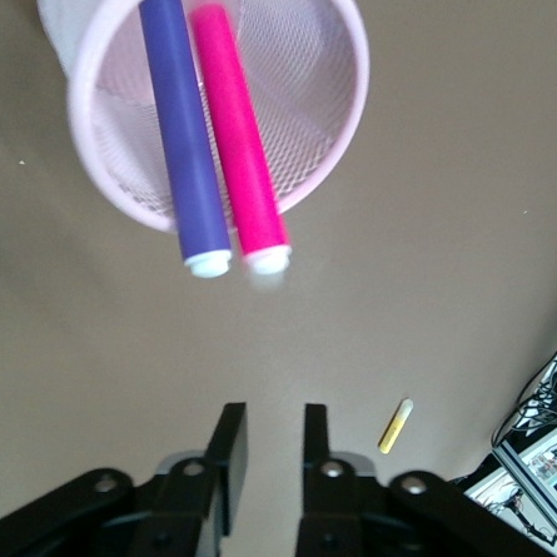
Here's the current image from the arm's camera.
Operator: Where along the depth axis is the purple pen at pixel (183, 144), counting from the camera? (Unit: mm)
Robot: 148 millimeters
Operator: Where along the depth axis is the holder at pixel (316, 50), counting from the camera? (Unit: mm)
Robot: 168 millimeters
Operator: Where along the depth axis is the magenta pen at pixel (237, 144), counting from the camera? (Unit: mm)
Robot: 149 millimeters
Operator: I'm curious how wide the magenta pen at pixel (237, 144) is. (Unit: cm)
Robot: 1.4 centimeters
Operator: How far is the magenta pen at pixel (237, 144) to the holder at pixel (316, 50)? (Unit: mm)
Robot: 48 millimeters
